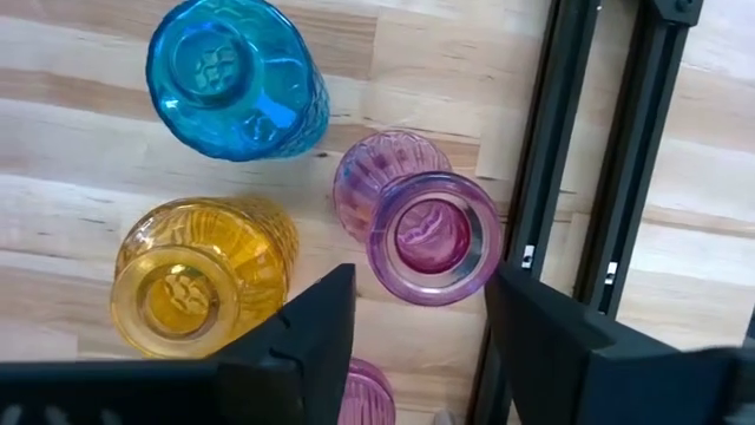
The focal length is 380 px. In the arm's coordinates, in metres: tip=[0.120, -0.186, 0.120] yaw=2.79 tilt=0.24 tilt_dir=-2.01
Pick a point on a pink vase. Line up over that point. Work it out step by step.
Pink vase: at (415, 210)
Spot straight below the gripper: (422, 278)
Gap right in the image ≈ -0.002 m
Gap up in the image ≈ 0.020 m
Image right, in the arm's axes = (cos(yaw), sin(yaw)) = (cos(2.79), sin(2.79)) = (-0.939, 0.344)
Image up, in the arm's axes = (-sin(yaw), cos(yaw)) = (-0.344, -0.939)
Move = gap right · image right + gap up · image up = -0.002 · (-0.939, 0.344) + 0.020 · (-0.344, -0.939) = (-0.005, -0.019) m
Goal = tip + move = (0.120, -0.186) + (-0.005, -0.019) = (0.115, -0.205) m
Distance to move = √((-0.005)² + (-0.019)²) = 0.01965 m
Already lined up (within 0.02 m)? 0.01965 < 0.02, so yes
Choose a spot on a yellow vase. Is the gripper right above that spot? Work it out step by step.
Yellow vase: at (208, 249)
Spot straight below the gripper: (422, 278)
Gap right in the image ≈ -0.078 m
Gap up in the image ≈ 0.000 m
Image right, in the arm's axes = (cos(yaw), sin(yaw)) = (cos(2.79), sin(2.79)) = (-0.939, 0.344)
Image up, in the arm's axes = (-sin(yaw), cos(yaw)) = (-0.344, -0.939)
Move = gap right · image right + gap up · image up = -0.078 · (-0.939, 0.344) + 0.000 · (-0.344, -0.939) = (0.073, -0.027) m
Goal = tip + move = (0.120, -0.186) + (0.073, -0.027) = (0.193, -0.213) m
Distance to move = √(0.073² + (-0.027)²) = 0.078 m
Lined up (within 0.02 m)? 0.078 ≥ 0.02, so no
